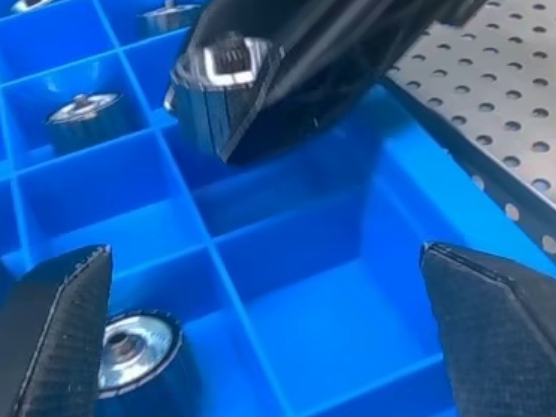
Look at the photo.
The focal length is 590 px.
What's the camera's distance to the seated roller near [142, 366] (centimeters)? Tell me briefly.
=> 14 centimeters.
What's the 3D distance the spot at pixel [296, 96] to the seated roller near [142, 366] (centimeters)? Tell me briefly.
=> Best guess: 8 centimeters.
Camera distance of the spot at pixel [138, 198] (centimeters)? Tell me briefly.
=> Its depth is about 21 centimeters.
